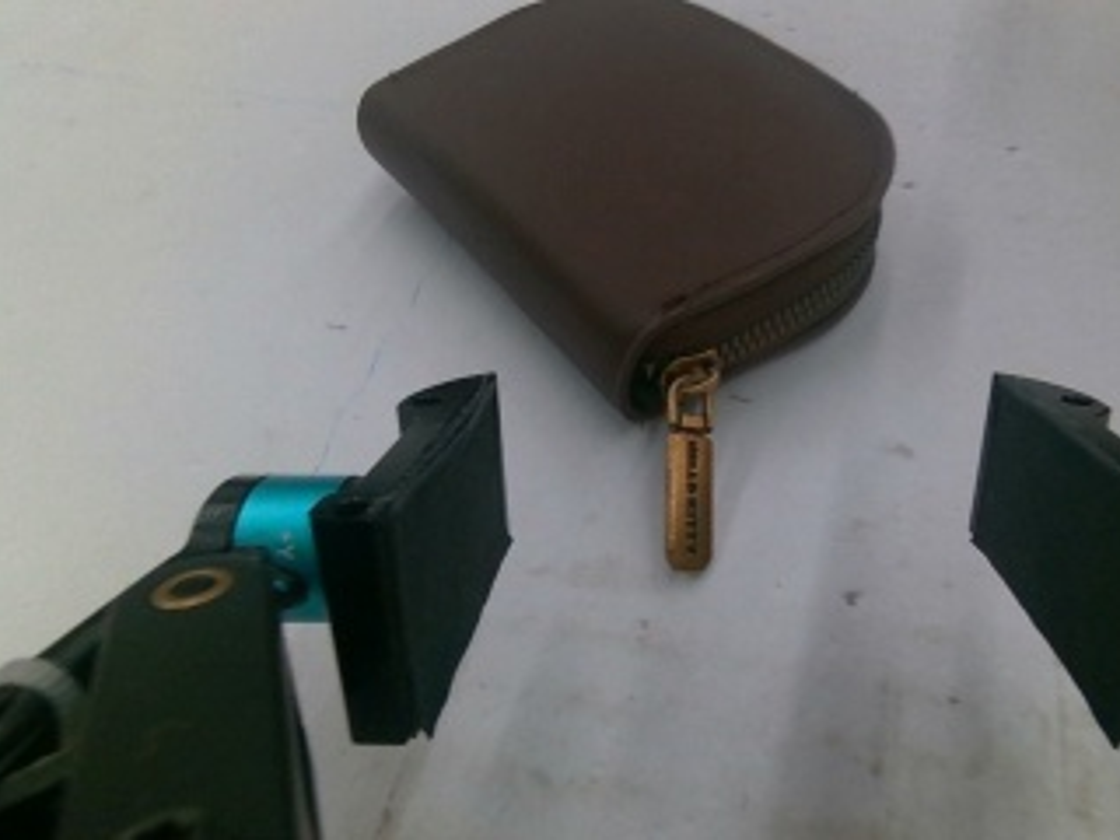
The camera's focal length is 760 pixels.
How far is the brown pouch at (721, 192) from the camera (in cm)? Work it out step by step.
Actual span: about 7.9 cm
Endpoints: (540, 325), (854, 95)
Apparent span = sqrt((854 - 540)^2 + (325 - 95)^2) = 389 px
Depth = focal length * actual span / apparent span = 760 * 7.9 / 389 = 15.4 cm
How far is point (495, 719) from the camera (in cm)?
11.7
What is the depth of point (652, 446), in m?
0.145
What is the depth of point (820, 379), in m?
0.154
